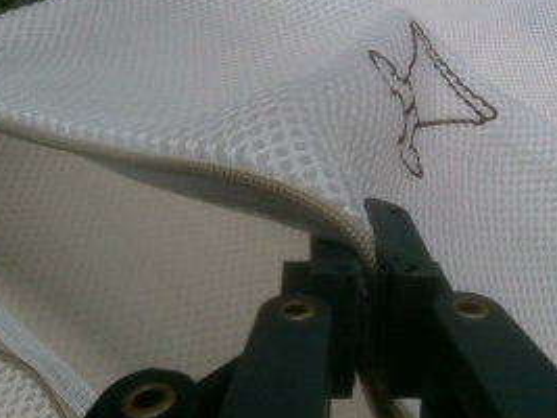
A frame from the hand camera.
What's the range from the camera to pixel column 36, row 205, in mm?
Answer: about 185 mm
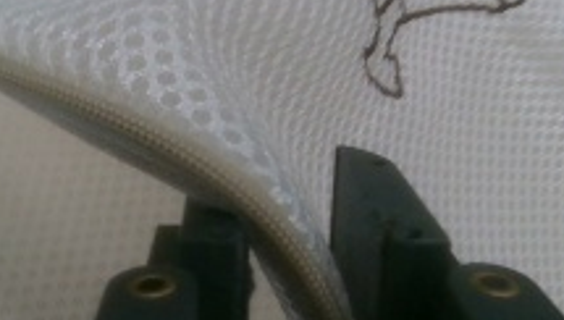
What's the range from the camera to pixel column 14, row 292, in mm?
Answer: about 127 mm
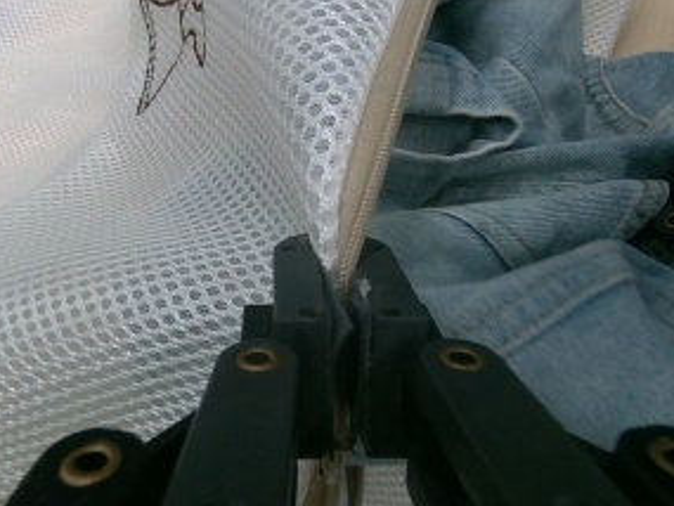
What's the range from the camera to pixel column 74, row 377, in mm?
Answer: about 106 mm
